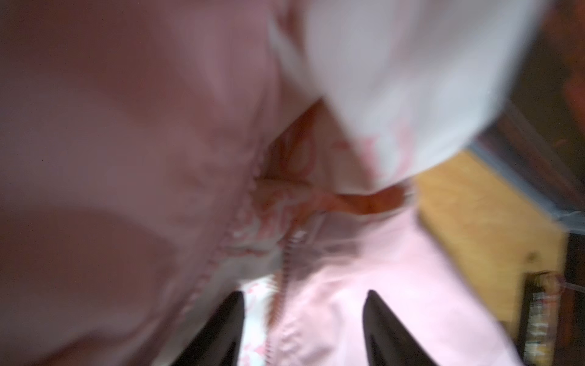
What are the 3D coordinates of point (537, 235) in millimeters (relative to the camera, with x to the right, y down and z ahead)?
(418, 80, 363)

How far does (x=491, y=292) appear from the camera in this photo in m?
0.289

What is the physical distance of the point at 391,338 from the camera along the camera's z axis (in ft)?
0.225

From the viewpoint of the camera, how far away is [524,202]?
0.334 m

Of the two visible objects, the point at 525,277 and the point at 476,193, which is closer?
the point at 476,193

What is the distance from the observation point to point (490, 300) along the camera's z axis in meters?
0.289

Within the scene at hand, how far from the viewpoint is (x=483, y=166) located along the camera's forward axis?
10.74 inches

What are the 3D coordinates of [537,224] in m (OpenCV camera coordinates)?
(0.418, 0.062, 0.363)

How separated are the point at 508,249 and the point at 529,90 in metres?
0.232

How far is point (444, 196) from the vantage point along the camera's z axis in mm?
233

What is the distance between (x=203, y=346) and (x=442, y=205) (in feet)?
0.837

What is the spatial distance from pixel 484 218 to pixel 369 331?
0.290 m

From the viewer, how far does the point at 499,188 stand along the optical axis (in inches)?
11.54

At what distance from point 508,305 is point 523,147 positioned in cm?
22.4

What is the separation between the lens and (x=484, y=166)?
274mm

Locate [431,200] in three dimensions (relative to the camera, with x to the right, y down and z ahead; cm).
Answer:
(14.1, 1.3, 22.3)

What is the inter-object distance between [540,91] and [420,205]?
0.467 ft

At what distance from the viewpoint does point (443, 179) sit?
0.232 m
